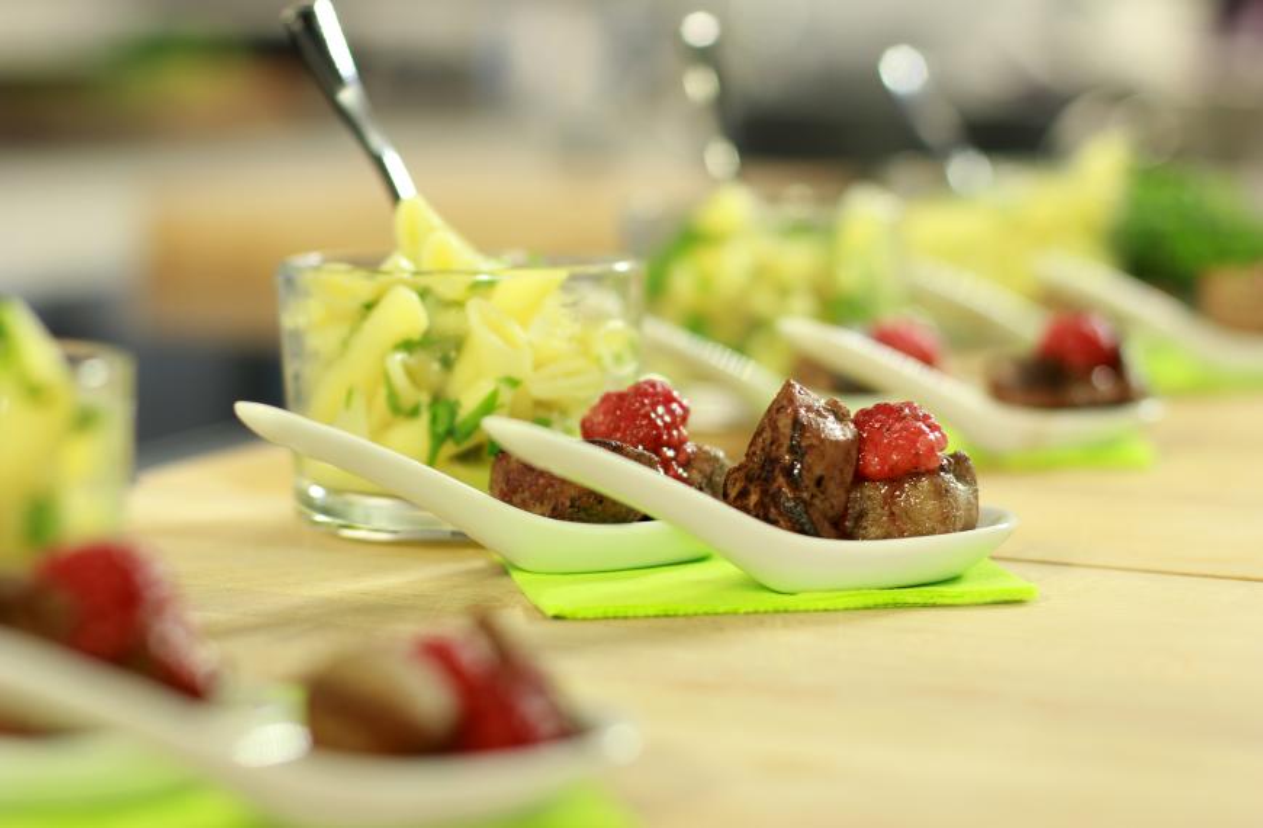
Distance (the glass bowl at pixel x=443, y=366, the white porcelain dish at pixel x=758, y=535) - 0.112 meters
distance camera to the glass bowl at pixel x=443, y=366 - 0.703 meters
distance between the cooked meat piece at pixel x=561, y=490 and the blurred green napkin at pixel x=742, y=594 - 0.055 meters
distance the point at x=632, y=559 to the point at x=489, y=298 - 0.083 meters
